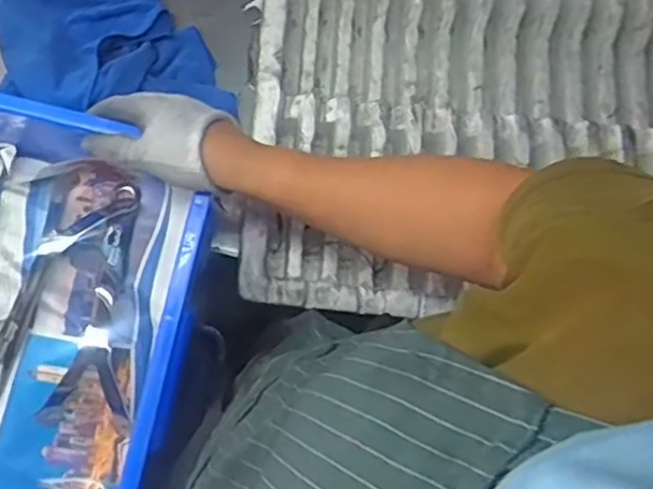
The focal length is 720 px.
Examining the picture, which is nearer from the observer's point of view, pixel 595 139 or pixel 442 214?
pixel 442 214

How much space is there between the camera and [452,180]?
1.552ft

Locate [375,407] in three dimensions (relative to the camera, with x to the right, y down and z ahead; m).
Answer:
(0.020, 0.067, 0.315)

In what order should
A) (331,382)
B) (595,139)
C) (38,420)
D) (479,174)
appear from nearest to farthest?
1. (331,382)
2. (479,174)
3. (38,420)
4. (595,139)

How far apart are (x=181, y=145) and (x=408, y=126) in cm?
26.5

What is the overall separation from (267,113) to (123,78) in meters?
0.159

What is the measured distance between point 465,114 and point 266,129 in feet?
0.651

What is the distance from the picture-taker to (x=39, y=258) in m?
0.634

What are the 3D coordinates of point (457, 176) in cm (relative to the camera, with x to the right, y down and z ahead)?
(8.3, -4.5, 47.4)

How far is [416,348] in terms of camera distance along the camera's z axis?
0.327 m

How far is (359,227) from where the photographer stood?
1.646 ft

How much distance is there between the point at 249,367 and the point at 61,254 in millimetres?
252

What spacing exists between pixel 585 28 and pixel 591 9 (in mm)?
20

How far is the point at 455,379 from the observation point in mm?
299

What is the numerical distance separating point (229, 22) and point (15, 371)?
0.428m

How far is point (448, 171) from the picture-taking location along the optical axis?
0.476 meters

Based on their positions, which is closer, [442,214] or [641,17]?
[442,214]

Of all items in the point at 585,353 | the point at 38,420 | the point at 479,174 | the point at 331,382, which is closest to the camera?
the point at 585,353

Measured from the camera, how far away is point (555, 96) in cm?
75.7

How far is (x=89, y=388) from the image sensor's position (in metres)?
0.630

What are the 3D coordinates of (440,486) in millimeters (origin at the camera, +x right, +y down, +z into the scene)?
(39, 83, 270)

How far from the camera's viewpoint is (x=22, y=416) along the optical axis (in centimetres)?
62.3

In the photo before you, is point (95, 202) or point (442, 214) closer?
point (442, 214)
